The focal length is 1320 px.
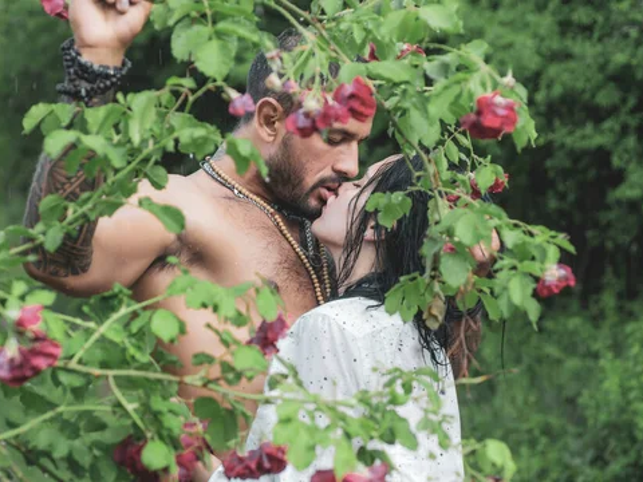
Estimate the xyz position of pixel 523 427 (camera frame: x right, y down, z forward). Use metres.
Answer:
(1.40, 1.30, 9.14)

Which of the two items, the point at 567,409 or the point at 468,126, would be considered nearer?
the point at 468,126

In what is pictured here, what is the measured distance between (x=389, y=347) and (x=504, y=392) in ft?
22.5

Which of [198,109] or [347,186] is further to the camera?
[198,109]

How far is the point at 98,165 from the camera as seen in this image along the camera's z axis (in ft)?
7.41

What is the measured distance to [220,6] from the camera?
2252 mm

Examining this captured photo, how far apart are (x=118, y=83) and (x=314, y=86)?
400mm

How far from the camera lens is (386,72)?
2.34m

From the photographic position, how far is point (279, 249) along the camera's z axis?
3.35 meters

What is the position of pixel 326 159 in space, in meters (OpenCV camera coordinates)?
(0.01, -0.20, 3.18)

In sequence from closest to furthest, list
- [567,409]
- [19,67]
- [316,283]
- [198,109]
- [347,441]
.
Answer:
[347,441] < [316,283] < [198,109] < [567,409] < [19,67]

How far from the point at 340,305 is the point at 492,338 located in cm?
766

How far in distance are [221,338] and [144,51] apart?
9402mm

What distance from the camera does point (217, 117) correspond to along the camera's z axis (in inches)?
303

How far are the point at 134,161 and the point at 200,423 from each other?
470mm

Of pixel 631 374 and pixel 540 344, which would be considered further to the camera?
pixel 540 344

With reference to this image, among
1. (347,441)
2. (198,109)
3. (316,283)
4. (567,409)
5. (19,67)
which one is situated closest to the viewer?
(347,441)

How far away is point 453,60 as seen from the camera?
7.66 feet

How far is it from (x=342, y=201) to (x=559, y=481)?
18.3 ft

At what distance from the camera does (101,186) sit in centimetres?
228

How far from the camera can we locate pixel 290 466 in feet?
9.62

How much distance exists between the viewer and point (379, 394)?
85.3 inches

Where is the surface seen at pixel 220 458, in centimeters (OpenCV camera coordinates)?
(-23, 50, 304)
